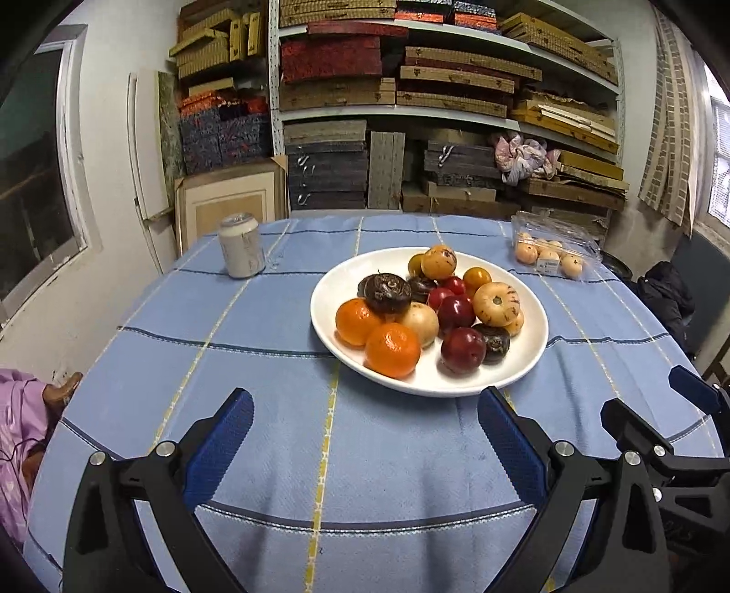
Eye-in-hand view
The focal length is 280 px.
### How far back from the lens is the white plate at (x=529, y=315)? Measure in cm.
The distance from the camera to the white plate at (x=529, y=315) is 27.9 centimeters.

### Depth of the silver drink can at (x=241, y=247) from the viewer? Measure in cm.
The image puts the silver drink can at (x=241, y=247) at a depth of 37.1 centimeters.

### how far between the silver drink can at (x=241, y=247) and the point at (x=585, y=159)
Measure in cm.
The segment joining the silver drink can at (x=241, y=247) and the point at (x=585, y=159) has a length of 160.1 centimeters.

### Depth check: is the point at (x=194, y=409) in front of the point at (x=398, y=184) from the camera's point of view? Reply YES or NO.
YES

